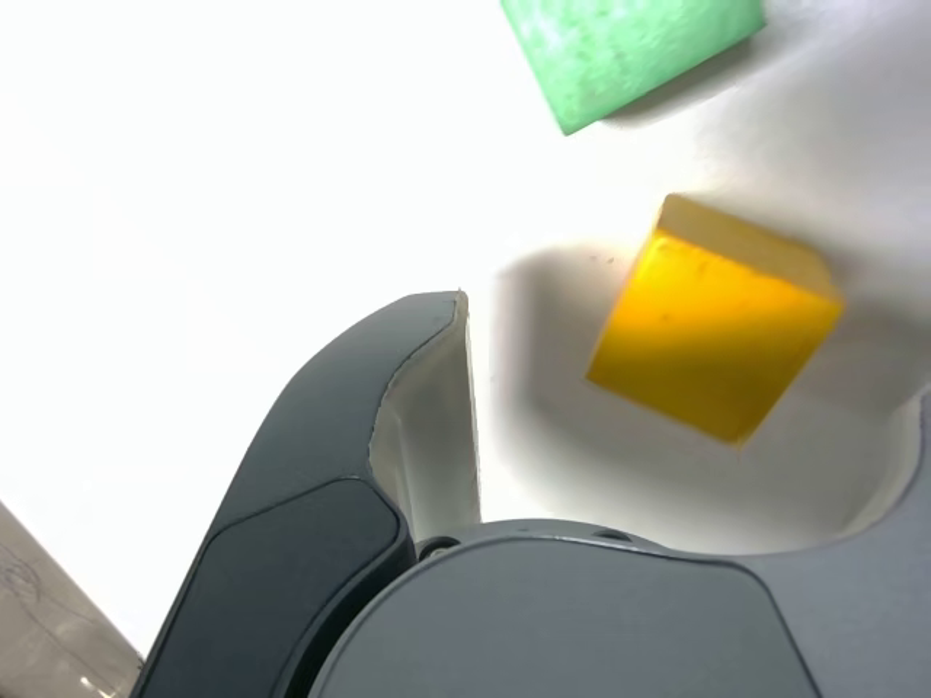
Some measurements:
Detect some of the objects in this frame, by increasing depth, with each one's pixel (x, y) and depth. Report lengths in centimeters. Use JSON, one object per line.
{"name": "green block", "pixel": [589, 60], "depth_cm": 10.6}
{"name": "yellow block", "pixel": [717, 313], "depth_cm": 12.0}

